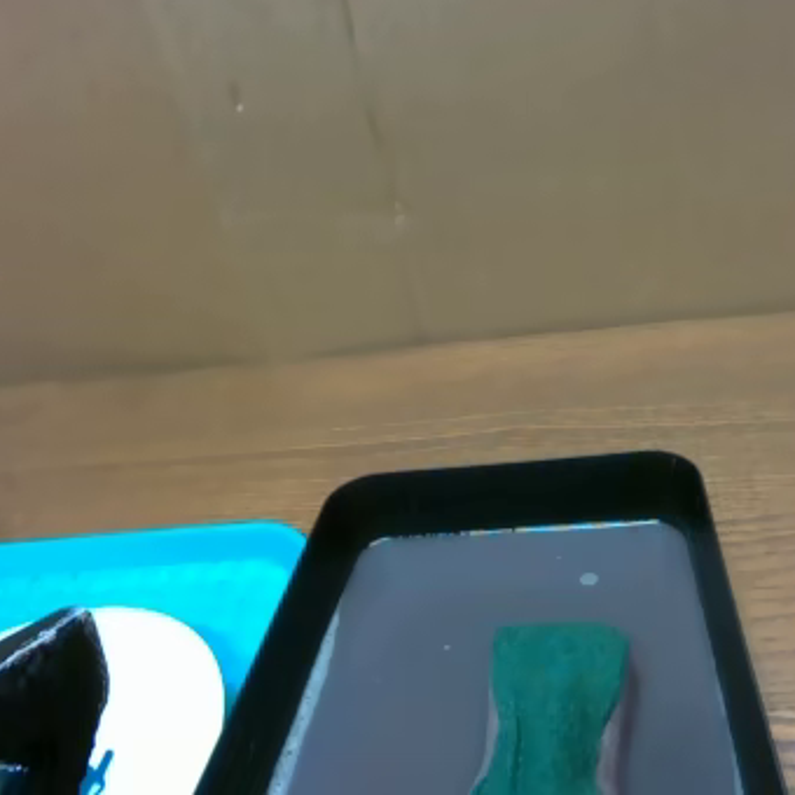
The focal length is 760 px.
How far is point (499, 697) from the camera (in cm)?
27.9
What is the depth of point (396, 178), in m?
0.598
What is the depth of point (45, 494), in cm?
54.0
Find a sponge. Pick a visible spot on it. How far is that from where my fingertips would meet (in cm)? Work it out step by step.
Where the fingertips would meet: pixel (461, 649), depth ≈ 9.5 cm
Sponge: pixel (555, 690), depth ≈ 27.5 cm
Forward = object depth - fingertip depth = 27.5 - 9.5 = 18.0 cm
Right of the fingertips ≈ 3.4 cm
Down from the fingertips ≈ 8.1 cm
Distance = √(forward² + right² + down²) = √(18.0² + 3.4² + 8.1²) = 20.0 cm
